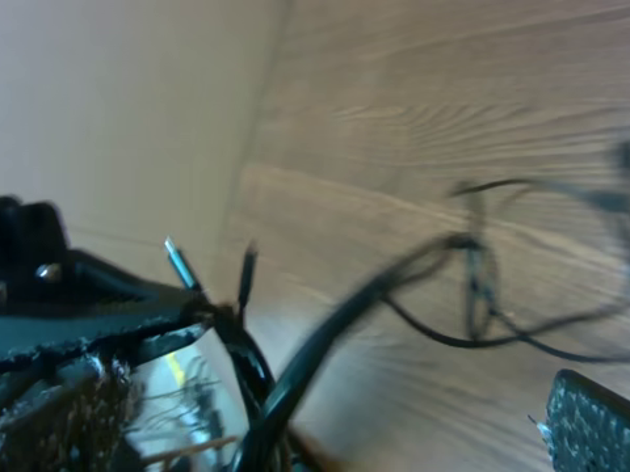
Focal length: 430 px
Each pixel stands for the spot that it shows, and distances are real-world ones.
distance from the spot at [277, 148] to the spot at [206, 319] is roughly 0.738 m
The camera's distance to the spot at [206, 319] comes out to 0.136 m.
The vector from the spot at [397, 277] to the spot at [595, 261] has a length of 0.225 m.
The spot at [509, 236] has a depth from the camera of 0.408 m.
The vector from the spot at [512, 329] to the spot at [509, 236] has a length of 0.090 m.
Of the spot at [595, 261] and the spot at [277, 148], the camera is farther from the spot at [277, 148].
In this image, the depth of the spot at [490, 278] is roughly 0.416 m.
